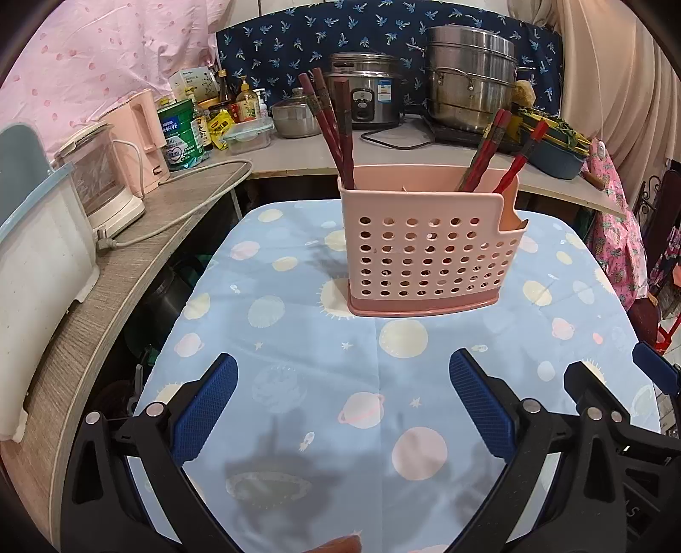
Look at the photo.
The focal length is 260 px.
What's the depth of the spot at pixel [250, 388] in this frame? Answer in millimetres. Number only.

228

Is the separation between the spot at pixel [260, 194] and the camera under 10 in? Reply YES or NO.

NO

